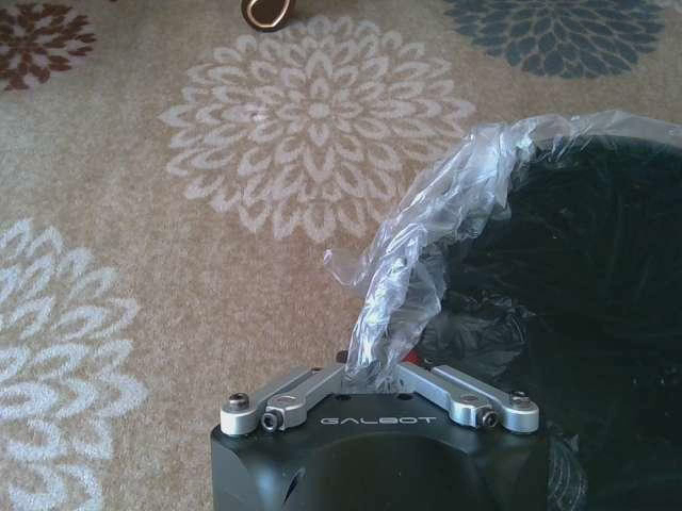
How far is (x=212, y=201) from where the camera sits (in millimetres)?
543

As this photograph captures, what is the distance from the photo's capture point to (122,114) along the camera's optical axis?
2.006ft

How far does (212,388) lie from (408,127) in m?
0.43

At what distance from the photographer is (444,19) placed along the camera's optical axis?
716 mm

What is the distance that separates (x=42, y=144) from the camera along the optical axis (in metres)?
0.58

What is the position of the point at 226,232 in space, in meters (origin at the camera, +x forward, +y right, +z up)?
(0.522, -0.145, 0.035)

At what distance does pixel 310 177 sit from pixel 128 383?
0.33 metres

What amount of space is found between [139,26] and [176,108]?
21.4 cm

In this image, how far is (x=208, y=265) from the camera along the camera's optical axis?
1.645ft

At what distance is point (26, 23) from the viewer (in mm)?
698

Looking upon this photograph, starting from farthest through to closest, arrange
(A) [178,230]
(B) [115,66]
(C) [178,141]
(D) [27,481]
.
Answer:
(B) [115,66] → (C) [178,141] → (A) [178,230] → (D) [27,481]

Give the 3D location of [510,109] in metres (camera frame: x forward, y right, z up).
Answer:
(0.623, 0.251, 0.227)

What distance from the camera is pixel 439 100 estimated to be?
0.63 meters

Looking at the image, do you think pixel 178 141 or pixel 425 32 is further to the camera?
pixel 425 32

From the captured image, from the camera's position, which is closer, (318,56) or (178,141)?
(178,141)

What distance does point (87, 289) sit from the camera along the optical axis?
486 mm

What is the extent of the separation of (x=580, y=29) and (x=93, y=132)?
0.80 m
